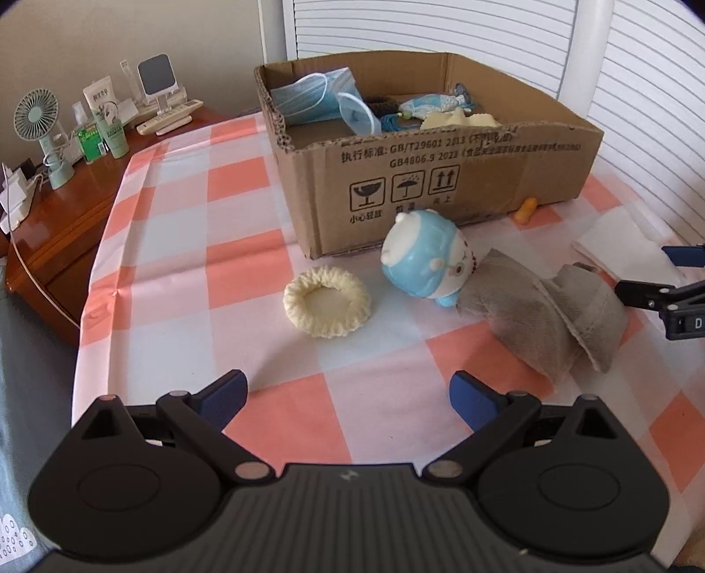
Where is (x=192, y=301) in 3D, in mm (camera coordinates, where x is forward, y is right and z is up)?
(184, -96, -4)

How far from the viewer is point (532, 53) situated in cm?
34.9

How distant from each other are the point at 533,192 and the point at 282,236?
0.617 feet

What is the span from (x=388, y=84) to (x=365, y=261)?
0.281m

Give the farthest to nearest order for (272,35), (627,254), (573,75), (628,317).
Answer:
(272,35), (573,75), (627,254), (628,317)

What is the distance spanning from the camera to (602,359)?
0.430 feet

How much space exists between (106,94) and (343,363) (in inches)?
22.74

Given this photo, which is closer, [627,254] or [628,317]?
[628,317]

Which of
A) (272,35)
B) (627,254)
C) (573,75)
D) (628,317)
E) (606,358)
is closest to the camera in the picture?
(606,358)

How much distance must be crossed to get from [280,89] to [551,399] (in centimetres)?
30.7

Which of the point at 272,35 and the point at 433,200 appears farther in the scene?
the point at 272,35

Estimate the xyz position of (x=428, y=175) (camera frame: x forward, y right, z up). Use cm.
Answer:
(17.2, 4.4, 6.6)

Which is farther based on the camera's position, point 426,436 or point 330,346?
point 330,346

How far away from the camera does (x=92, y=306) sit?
0.184 metres

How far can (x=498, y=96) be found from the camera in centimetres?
28.9

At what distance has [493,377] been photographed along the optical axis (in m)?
0.153

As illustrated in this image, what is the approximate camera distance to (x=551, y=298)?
14.5 cm

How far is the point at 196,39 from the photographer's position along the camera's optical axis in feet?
1.910

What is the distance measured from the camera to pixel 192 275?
196 mm

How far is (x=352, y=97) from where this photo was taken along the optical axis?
219 millimetres

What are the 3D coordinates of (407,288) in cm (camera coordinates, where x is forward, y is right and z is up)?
(16.8, 3.0, 0.3)

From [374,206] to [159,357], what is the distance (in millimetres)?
148

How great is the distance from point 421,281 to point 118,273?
0.672 feet
